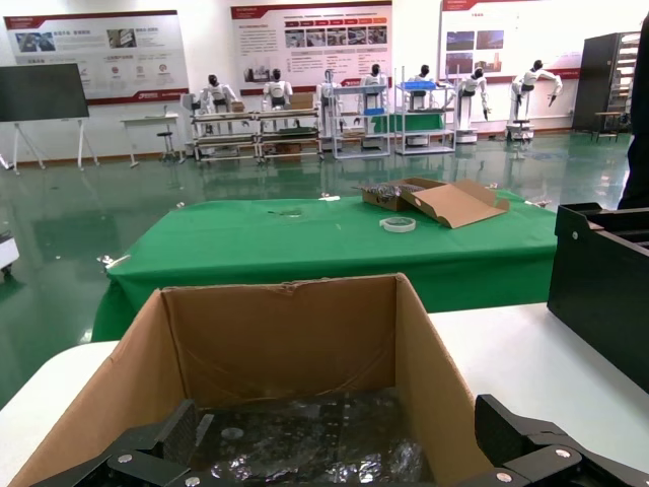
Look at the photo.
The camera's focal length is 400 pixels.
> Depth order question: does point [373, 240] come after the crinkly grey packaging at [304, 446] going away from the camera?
Yes.
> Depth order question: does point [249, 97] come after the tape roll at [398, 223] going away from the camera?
Yes.
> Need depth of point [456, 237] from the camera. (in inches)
38.7 inches.
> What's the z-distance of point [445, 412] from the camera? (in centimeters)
27.1 centimeters.
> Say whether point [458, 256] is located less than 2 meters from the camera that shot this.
Yes.
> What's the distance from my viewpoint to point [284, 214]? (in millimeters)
1237 millimeters.
